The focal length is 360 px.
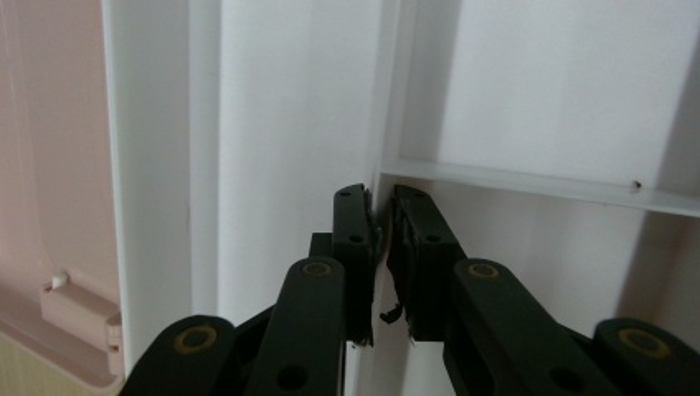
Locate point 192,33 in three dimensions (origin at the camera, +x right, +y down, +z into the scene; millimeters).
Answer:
(-63, -66, 143)

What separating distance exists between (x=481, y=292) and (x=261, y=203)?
0.376 ft

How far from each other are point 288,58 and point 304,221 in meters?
0.066

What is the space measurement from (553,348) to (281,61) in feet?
0.420

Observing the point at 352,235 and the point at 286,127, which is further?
the point at 286,127

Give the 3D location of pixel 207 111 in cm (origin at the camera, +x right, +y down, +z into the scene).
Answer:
(-6.1, -3.7, 15.3)

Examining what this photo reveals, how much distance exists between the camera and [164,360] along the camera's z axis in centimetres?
5.2

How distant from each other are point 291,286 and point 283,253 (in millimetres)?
94

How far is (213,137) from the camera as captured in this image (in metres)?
0.157

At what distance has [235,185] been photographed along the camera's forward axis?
160mm

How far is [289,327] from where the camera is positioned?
0.060 meters

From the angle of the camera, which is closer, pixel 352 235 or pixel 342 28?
pixel 352 235

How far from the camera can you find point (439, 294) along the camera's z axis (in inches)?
2.96

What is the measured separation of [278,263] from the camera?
16.4 cm

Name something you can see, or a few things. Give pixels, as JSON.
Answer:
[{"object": "white tray", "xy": [529, 99]}]

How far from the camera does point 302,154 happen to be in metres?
0.145

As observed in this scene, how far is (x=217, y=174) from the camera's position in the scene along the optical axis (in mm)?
161

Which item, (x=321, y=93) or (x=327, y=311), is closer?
(x=327, y=311)
